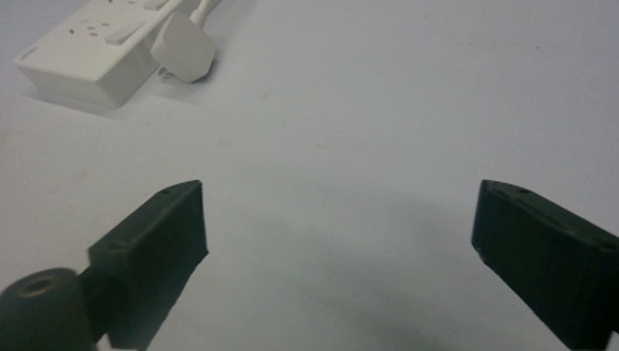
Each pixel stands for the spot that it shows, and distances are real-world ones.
The estimated distance from the spot at pixel <605, 152> to the spot at pixel <342, 331> is 15.6 cm.
The image puts the spot at pixel <342, 331> at a depth of 12.7 cm.
Along the camera's viewing axis, the spot at pixel <302, 94> is 20.8 cm out.
Going straight from the spot at pixel <469, 130> to the spot at pixel <476, 176> covers 3.0 cm.
The real-world distance between the spot at pixel <583, 91> and the spot at pixel <343, 329> is approximately 18.8 cm.
Looking through the camera, the spot at pixel <343, 329> is about 12.8 cm away.
